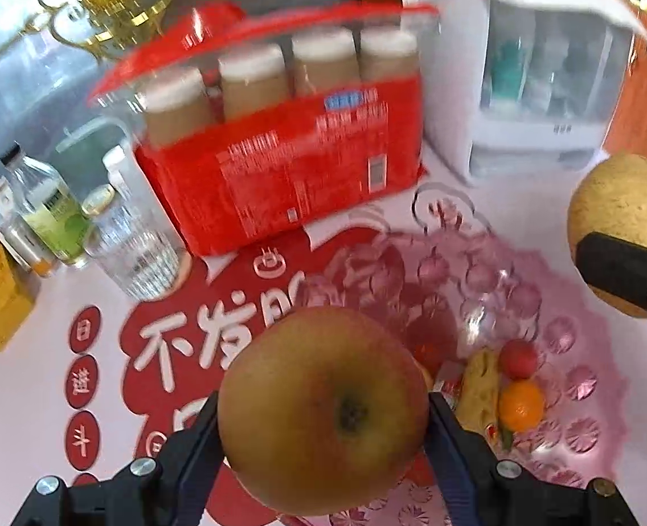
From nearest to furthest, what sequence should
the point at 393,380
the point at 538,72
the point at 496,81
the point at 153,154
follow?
the point at 393,380
the point at 153,154
the point at 538,72
the point at 496,81

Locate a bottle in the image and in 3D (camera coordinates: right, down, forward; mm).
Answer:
[50,208], at (-332, -80, 331)

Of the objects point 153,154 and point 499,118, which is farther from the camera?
point 499,118

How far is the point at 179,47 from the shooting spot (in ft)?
0.76

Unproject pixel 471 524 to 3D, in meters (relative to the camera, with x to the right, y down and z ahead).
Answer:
(0.034, 0.057, 0.057)

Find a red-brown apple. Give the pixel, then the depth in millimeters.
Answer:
(323,408), 80 millimeters

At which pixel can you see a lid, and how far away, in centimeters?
[522,72], 30.7 centimeters

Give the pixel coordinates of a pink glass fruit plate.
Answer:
[568,425]

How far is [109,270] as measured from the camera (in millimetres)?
327

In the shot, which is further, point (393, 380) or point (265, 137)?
point (265, 137)

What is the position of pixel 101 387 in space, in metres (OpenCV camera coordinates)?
(-0.232, 0.121, 0.294)

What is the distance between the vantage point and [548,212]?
37.7 centimetres

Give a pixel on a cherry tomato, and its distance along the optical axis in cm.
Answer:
[519,358], 23.0 cm

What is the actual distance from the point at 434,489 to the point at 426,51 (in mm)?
436

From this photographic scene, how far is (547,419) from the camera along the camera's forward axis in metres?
0.21

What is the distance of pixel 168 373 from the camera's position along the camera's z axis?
0.30 meters

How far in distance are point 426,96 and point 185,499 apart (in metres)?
0.45

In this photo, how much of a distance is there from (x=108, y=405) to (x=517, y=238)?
1.554 feet

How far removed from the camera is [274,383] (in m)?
0.08

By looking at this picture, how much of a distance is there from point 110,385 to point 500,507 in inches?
14.07

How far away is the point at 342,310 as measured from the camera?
0.329 ft

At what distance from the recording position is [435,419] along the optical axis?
3.67 inches
